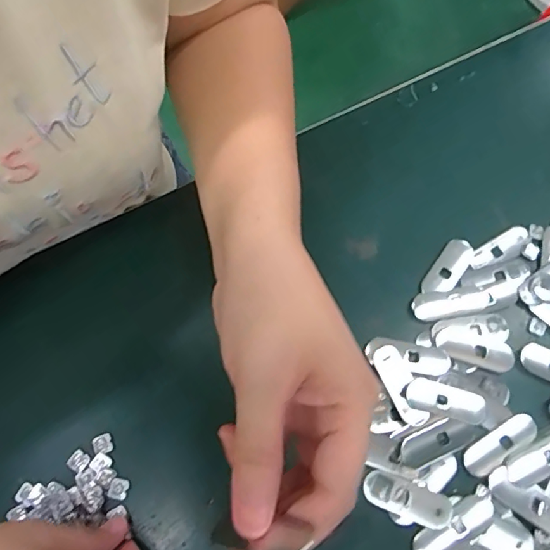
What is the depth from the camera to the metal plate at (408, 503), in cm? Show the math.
Edges: (363, 482), (451, 519)
Actual span parallel to the image plane: about 5.4 cm
Apparent span = sqrt((451 - 363)^2 + (519 - 482)^2) = 95 px
Focal length: about 500 px
Depth = focal length * actual span / apparent span = 500 * 5.4 / 95 = 28.4 cm
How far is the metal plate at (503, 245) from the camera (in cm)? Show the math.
Edges: (470, 267), (528, 233)
Actual span parallel to the image plane: about 4.7 cm
Apparent span = sqrt((528 - 470)^2 + (267 - 233)^2) = 67 px
Depth = focal length * actual span / apparent span = 500 * 4.7 / 67 = 35.1 cm
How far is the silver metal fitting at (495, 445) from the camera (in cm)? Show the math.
Edges: (467, 470), (533, 419)
Actual span parallel to the image plane: about 5.0 cm
Apparent span = sqrt((533 - 467)^2 + (470 - 419)^2) = 83 px
Depth = focal length * actual span / apparent span = 500 * 5.0 / 83 = 30.1 cm
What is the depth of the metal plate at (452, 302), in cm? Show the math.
Edges: (411, 309), (493, 298)
Actual span parallel to the image plane: about 5.4 cm
Apparent span = sqrt((493 - 411)^2 + (309 - 298)^2) = 83 px
Depth = focal length * actual span / apparent span = 500 * 5.4 / 83 = 32.5 cm
